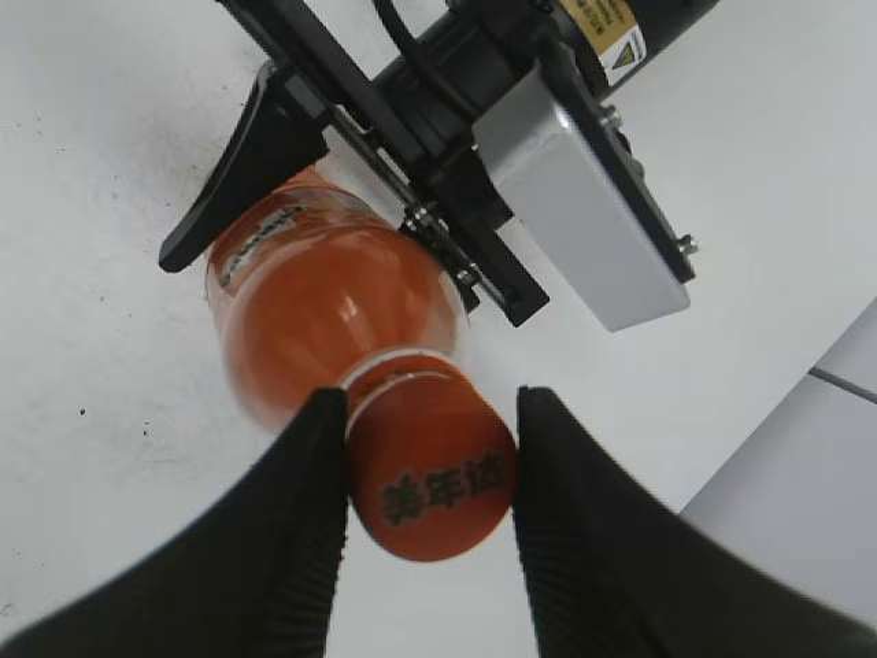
To place the label at the orange cap seen at (430, 451), the robot would have to move it horizontally to the right in the image.
the depth move for the orange cap seen at (430, 451) to reach the label, relative to the camera, is farther
Sliding the orange cap seen at (430, 451) over to the label would move it in the image in this vertical direction: up.
